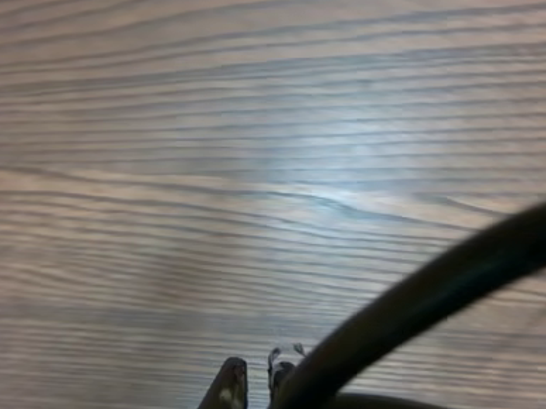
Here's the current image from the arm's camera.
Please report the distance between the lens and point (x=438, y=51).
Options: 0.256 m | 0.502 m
0.256 m
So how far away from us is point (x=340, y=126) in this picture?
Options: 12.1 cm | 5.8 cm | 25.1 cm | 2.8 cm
25.1 cm
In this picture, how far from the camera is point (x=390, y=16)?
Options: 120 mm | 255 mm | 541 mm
255 mm
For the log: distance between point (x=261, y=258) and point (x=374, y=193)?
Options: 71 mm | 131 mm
71 mm
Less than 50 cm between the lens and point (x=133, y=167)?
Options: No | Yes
Yes
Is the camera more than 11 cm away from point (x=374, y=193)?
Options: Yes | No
Yes
